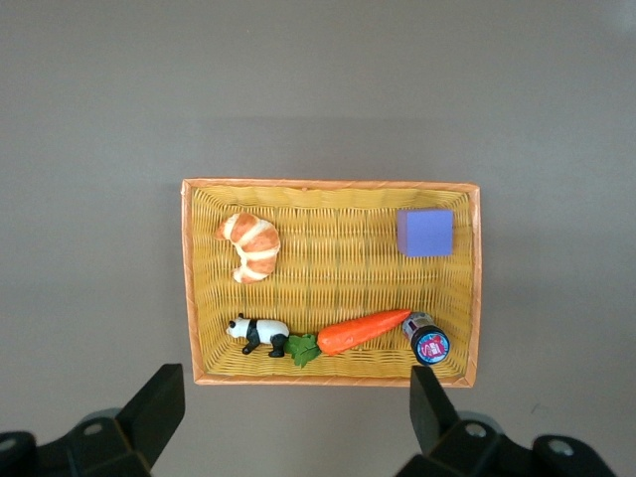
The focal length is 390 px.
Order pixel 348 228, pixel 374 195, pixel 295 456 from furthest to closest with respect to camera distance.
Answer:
pixel 295 456 → pixel 348 228 → pixel 374 195

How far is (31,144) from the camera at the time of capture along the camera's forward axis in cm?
55.2

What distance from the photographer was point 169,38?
53.9 cm

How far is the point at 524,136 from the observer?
56.0cm

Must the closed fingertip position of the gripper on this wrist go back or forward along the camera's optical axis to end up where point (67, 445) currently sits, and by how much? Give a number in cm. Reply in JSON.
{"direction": "back", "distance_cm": 6.6}

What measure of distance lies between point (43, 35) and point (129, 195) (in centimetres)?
24.7

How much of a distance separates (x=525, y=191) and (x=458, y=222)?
0.427 feet

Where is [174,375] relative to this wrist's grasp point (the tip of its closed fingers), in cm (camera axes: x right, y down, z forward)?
(-4.4, -1.4, -2.3)

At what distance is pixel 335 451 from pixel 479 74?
616mm

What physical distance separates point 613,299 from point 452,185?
13.23 inches

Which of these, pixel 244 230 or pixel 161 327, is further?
pixel 161 327

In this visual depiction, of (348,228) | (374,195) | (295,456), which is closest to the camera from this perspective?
(374,195)

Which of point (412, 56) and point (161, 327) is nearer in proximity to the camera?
point (412, 56)

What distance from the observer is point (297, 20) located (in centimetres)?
53.8

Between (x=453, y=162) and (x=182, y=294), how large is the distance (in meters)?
0.449

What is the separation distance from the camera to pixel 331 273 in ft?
1.885

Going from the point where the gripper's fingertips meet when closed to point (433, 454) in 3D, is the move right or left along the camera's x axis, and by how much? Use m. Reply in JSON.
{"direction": "right", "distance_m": 0.037}

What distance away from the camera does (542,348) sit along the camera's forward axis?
1.960ft

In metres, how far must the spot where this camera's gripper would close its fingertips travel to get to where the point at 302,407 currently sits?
0.482

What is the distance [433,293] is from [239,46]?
17.87 inches

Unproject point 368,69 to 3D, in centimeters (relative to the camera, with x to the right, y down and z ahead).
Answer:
(6.7, -24.8, 54.7)

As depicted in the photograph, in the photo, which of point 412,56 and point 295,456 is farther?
point 295,456

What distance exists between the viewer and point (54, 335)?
0.585 m

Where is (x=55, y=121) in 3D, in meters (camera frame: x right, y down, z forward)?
(-0.383, -0.174, 0.549)

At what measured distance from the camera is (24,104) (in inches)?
21.49

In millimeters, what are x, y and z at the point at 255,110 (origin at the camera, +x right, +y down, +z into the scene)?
(-94, -189, 552)

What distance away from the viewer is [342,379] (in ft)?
1.737
